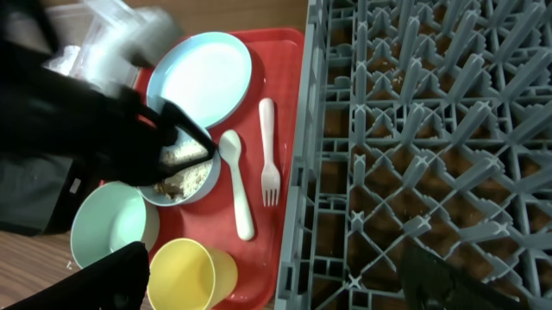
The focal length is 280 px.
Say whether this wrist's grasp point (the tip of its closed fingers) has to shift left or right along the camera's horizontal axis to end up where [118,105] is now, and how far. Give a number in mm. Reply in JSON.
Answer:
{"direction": "left", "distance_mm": 110}

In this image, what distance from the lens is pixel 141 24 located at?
0.20 metres

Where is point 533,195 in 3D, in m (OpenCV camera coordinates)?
(0.260, 0.042, 0.277)

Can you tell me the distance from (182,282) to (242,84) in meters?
0.28

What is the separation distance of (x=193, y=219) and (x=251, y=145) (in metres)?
0.13

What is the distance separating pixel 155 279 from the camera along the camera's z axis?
0.925ft

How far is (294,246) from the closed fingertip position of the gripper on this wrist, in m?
0.16

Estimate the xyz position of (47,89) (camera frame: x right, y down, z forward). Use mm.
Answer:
(-137, -39, 169)

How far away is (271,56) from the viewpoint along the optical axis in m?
0.44

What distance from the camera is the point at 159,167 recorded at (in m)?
0.22

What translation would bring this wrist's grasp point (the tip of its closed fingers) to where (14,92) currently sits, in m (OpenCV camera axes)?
(-0.146, -0.070, 0.062)

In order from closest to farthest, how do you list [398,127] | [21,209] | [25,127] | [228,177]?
[25,127]
[398,127]
[228,177]
[21,209]

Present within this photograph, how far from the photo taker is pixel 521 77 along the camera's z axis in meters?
0.28

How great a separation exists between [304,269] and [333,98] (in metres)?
0.22

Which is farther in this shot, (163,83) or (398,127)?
(163,83)

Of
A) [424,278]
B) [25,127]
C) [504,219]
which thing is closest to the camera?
[424,278]

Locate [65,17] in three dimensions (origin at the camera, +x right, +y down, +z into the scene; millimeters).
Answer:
(-366, -241, 487)

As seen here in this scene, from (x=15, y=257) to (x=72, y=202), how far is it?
0.445 ft

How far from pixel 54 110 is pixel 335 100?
1.016ft

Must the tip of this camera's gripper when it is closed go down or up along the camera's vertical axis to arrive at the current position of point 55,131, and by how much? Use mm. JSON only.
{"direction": "up", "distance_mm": 49}

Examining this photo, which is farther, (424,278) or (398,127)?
(398,127)

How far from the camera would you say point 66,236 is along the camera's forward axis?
1.412 ft

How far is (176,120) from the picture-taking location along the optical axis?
220 mm

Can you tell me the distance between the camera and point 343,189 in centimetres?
33.7

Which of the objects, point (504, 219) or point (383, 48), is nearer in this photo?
point (504, 219)

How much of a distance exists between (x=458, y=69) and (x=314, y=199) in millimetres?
235

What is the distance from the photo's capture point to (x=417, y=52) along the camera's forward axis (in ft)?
1.15
